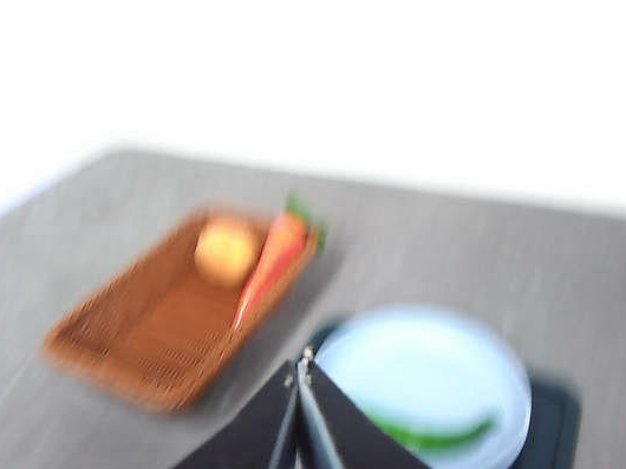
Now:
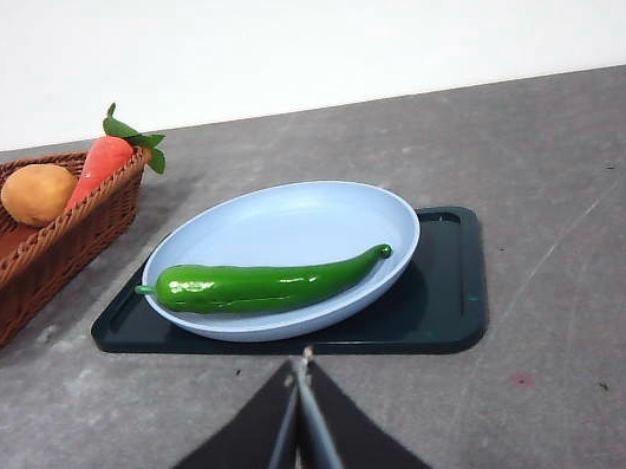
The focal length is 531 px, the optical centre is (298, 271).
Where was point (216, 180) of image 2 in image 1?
[363, 255]
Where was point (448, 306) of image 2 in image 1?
out of view
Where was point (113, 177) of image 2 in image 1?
[290, 270]
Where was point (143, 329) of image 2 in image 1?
hidden
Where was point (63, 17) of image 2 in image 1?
[256, 60]
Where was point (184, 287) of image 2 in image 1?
hidden
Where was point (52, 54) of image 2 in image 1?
[239, 88]
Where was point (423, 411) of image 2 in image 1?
out of view
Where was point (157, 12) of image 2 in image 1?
[339, 76]
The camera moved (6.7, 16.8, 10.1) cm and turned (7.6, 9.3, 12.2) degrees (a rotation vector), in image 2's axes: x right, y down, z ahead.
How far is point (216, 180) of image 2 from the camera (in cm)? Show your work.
Match in image 1: (363, 255)
Lens distortion: small
Corrected for the turn = (363, 255) rotated by (-7.6, -9.3, -12.2) degrees = (280, 321)
Shift in y = 321 - 180 = 141 px
Pixels from centre = 321 - 271 = 50 px
Depth = (focal length * move down - pixels from centre * move ahead) / shift = (531 * 16.8 - 50 * 10.1) / 141 = (8920.8 - 505) / 141 = 8415.8 / 141 = 59.7 cm
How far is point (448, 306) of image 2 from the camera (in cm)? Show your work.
Match in image 1: out of view, so can't triangulate
Depth by eye: about 32.9 cm
